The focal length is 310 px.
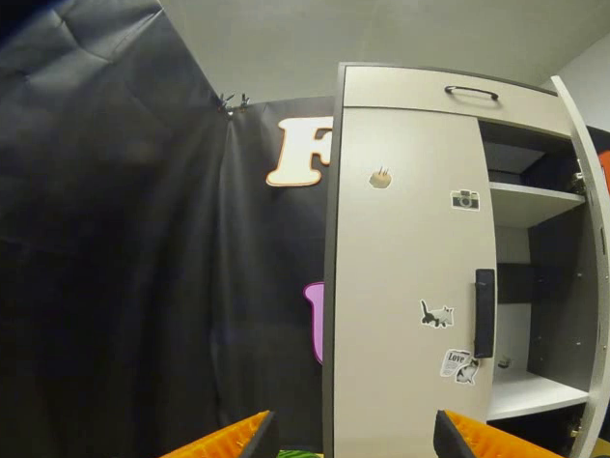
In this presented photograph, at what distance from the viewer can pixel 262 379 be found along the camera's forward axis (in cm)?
82.7

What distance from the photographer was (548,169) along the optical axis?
0.547 m

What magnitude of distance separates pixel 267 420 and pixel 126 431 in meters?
0.567

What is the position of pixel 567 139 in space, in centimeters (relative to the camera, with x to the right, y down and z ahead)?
(52.7, -25.2, 45.4)

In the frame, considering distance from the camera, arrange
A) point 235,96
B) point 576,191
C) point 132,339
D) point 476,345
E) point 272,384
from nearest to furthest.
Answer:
point 476,345, point 576,191, point 132,339, point 272,384, point 235,96

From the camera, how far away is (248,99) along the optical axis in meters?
1.170

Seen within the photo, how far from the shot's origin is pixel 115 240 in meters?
0.523

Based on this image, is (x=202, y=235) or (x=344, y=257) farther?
(x=202, y=235)

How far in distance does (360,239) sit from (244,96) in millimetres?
992

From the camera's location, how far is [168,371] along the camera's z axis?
2.070ft

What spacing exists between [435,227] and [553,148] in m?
0.410

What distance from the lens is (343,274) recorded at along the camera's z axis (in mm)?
435

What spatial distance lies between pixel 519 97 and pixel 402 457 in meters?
0.831

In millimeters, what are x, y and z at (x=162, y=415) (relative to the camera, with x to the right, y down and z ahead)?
(-366, 468, 552)

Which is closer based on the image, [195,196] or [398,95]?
[398,95]

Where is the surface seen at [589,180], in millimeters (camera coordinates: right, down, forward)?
(510, -137, 387)

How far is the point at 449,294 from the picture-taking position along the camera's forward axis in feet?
1.323

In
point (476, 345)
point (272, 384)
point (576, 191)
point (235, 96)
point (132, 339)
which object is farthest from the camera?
point (235, 96)

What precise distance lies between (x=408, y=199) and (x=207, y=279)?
69.0cm

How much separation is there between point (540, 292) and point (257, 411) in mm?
911

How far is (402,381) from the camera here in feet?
1.244

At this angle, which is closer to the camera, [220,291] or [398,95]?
[398,95]

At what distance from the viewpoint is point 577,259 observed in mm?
433
